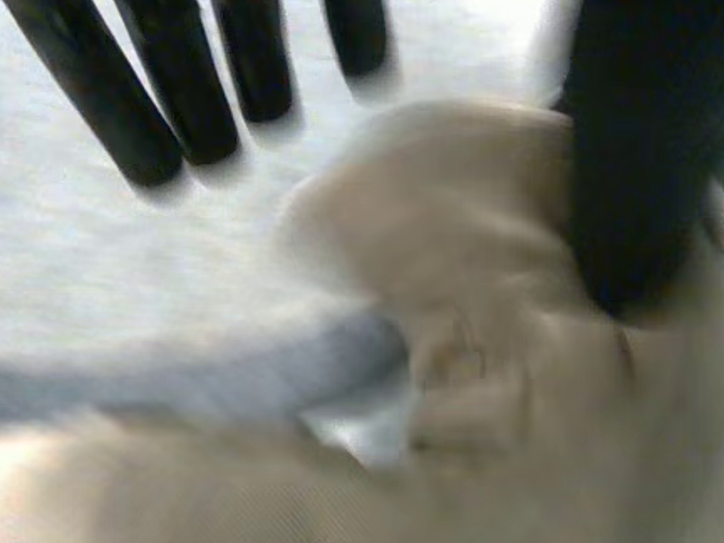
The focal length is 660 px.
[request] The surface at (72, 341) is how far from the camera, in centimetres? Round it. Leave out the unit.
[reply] 63
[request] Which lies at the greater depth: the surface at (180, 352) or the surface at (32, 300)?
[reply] surface at (180, 352)
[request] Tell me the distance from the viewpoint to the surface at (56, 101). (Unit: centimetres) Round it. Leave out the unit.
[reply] 67
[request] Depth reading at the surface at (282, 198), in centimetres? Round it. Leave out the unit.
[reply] 87
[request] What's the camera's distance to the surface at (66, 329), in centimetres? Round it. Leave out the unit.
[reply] 63
